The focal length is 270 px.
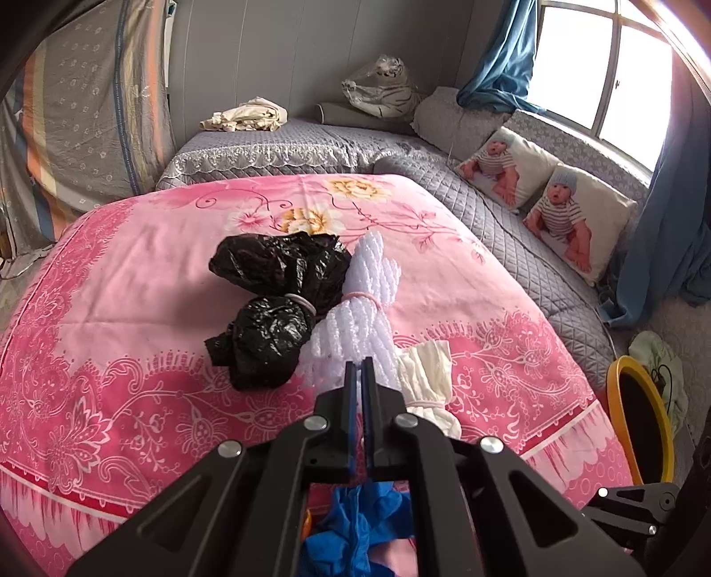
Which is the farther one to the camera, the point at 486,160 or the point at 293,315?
the point at 486,160

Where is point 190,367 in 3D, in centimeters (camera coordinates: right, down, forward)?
(-12.4, 5.0, 17.4)

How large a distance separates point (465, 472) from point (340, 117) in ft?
6.330

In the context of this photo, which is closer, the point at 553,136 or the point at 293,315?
the point at 293,315

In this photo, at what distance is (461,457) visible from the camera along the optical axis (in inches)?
2.71

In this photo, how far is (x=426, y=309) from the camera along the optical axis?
0.246 meters

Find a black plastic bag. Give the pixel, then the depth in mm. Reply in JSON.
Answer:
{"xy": [276, 302], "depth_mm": 183}

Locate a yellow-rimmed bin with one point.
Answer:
(640, 422)

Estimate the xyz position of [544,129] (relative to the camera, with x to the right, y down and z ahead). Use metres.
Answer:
(0.937, -0.855, 0.910)

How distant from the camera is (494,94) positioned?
108.6 cm

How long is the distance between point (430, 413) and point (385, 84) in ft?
6.712

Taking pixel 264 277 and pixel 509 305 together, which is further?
pixel 509 305

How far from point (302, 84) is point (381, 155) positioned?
41.90 inches

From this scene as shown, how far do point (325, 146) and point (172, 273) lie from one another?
1.072 meters

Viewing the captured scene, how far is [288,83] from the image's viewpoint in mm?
1442

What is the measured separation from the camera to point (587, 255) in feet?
2.204

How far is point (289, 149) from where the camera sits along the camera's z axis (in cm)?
101.4

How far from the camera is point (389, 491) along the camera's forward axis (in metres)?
0.111

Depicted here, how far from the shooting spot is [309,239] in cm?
24.1
